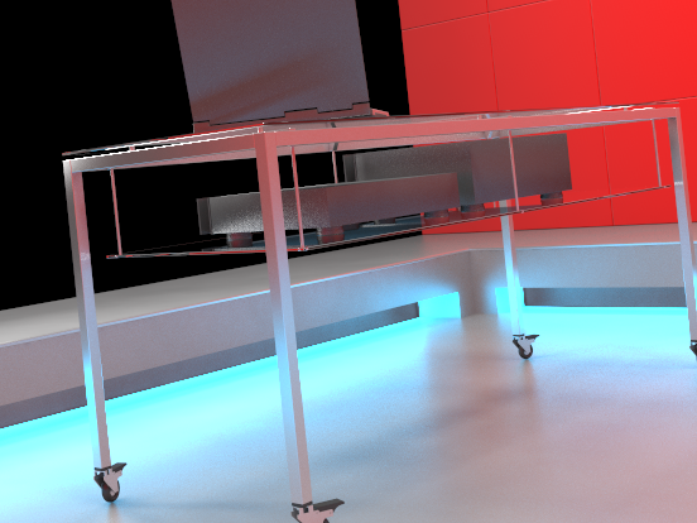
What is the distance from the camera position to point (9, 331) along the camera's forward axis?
3.06 meters

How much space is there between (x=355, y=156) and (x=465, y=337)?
1301 mm

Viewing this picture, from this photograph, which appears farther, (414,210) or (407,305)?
(407,305)

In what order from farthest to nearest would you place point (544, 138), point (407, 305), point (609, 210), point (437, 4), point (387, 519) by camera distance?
point (437, 4) → point (609, 210) → point (407, 305) → point (544, 138) → point (387, 519)

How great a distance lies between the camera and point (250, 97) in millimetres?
2068

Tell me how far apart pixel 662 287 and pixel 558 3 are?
144cm

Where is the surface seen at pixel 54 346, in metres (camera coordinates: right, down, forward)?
(-0.77, 0.23, 2.91)

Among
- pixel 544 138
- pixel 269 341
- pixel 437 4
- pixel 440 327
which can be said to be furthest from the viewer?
pixel 437 4

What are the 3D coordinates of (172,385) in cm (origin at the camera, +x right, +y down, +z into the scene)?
(-54, 38, 342)

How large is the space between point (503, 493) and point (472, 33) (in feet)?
11.3

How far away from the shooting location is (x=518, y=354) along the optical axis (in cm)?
345

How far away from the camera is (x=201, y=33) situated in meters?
2.04

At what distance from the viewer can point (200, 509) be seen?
2108 millimetres

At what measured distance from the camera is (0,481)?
2.43 m

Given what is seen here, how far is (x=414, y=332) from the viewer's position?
4.06 meters

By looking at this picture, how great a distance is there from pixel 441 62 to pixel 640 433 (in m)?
3.19

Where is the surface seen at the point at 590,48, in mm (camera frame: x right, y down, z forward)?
(1025, -908, 4825)

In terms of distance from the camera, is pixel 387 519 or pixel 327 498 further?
pixel 327 498

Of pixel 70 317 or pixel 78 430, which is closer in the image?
pixel 78 430

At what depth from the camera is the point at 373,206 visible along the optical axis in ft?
7.32

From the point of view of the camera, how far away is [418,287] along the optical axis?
413 cm

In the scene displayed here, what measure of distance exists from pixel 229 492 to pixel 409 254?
230cm

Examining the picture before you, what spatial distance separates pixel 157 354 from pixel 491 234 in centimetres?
229
